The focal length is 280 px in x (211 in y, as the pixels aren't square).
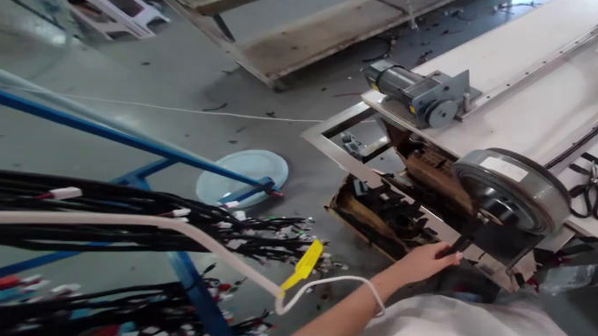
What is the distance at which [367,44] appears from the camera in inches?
91.38

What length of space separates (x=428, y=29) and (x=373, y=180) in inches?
90.79

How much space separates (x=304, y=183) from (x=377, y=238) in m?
1.03

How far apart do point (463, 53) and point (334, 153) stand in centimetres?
55.0

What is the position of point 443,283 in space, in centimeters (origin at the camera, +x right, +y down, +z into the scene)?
(52.8, 65.5, 104.9)

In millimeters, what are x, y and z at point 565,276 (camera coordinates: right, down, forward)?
(1026, 636, 816)

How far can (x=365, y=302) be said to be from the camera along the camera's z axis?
1.281 feet

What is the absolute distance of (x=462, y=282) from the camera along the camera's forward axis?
1.08m

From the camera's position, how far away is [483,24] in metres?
1.83

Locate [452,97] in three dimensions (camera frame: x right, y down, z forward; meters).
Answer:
(0.310, -0.221, 0.576)

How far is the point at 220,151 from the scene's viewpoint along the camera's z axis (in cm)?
241.0

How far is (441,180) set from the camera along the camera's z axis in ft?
2.55

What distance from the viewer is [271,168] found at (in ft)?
6.41

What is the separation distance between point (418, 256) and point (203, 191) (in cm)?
198.9

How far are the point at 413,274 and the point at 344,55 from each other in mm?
2390

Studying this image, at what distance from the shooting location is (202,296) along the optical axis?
1.04 m

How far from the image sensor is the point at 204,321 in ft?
3.29
